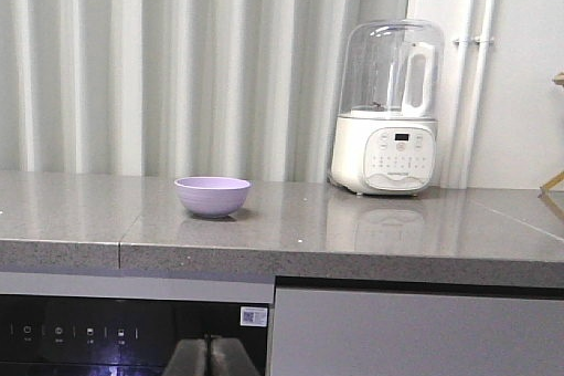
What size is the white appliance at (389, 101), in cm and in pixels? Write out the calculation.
True size ≈ 35.7 cm
Endpoints: (378, 194), (400, 20)
Size in pixels = √((400 - 378)² + (194 - 20)²) = 175 px
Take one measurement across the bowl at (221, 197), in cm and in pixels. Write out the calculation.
True size ≈ 11.1 cm
Endpoints: (179, 197), (245, 197)
Size in pixels = 245 - 179 = 66 px
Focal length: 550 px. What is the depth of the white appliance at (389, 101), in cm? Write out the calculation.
Distance from the camera = focal length · true size / size in pixels = 550 · 35.7 / 175 = 112.2 cm
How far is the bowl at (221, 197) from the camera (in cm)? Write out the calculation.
Distance from the camera = focal length · true size / size in pixels = 550 · 11.1 / 66 = 92.5 cm
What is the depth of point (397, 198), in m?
1.176
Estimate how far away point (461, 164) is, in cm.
132.9
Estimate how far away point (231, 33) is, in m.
1.289
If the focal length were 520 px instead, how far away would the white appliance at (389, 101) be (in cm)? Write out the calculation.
Distance from the camera = focal length · true size / size in pixels = 520 · 35.7 / 175 = 106.1 cm
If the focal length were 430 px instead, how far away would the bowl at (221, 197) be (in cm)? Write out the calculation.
Distance from the camera = focal length · true size / size in pixels = 430 · 11.1 / 66 = 72.3 cm
